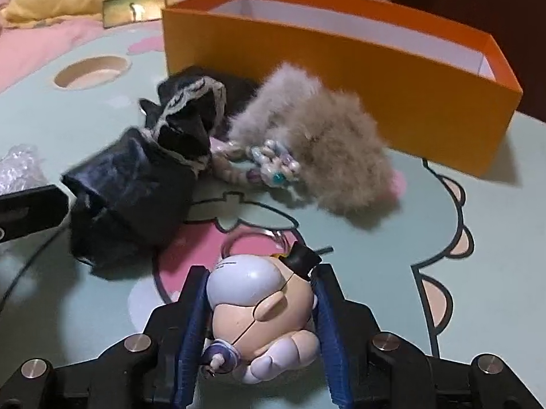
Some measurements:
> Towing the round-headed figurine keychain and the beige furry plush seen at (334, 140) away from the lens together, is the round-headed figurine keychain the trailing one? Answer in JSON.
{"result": "yes"}
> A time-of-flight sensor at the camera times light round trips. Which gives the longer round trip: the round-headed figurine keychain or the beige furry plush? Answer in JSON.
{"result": "the beige furry plush"}
